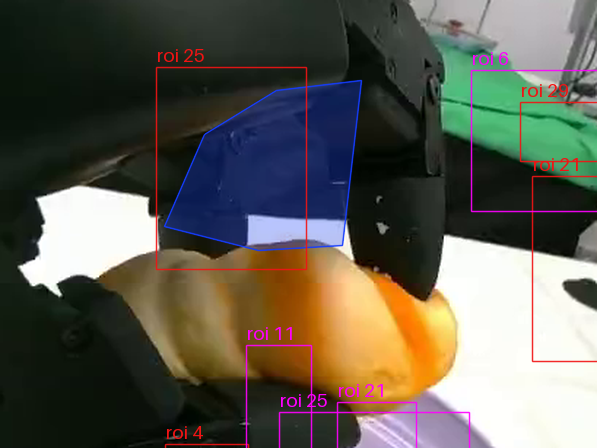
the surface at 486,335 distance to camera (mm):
396
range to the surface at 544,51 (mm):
1952
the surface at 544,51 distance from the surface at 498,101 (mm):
1388
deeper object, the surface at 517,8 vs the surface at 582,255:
surface at 517,8
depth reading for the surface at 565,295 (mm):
488
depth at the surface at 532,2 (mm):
1883
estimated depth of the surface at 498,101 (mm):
772
